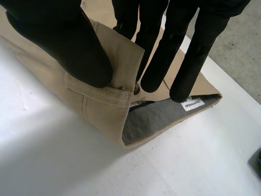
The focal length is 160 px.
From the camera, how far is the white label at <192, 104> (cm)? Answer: 29.2cm
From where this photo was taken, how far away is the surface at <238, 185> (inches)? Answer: 9.0in
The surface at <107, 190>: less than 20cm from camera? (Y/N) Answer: Y
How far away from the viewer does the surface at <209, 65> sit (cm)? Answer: 53.0cm
